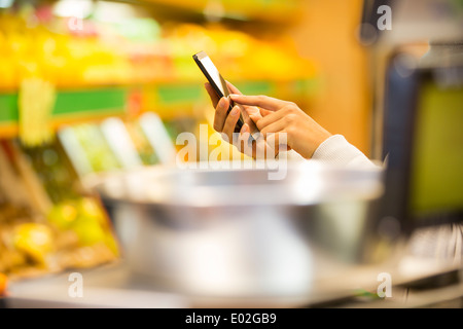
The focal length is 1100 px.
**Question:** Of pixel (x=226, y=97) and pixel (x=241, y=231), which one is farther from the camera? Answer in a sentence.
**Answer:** Pixel (x=241, y=231), it's more distant.

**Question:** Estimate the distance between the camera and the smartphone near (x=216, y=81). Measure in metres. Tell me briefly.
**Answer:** Somewhere near 1.42 meters.

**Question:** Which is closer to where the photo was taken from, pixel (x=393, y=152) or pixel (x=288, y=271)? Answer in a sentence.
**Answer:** Pixel (x=393, y=152) is closest.

